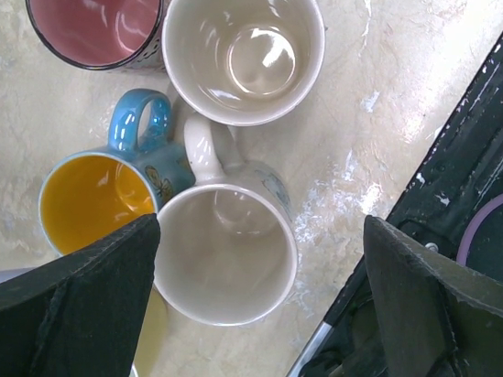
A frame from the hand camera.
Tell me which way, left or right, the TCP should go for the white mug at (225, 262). Left
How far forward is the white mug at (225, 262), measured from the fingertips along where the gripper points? Roughly 6.8 centimeters
